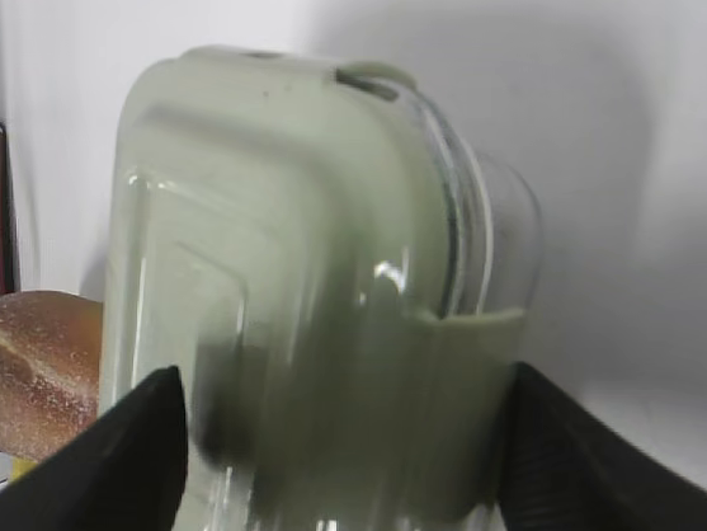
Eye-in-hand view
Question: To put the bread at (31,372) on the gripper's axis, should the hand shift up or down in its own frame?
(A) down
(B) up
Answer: A

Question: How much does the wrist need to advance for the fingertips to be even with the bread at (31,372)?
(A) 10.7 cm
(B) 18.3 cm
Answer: A

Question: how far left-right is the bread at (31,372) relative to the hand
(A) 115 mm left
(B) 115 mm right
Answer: A

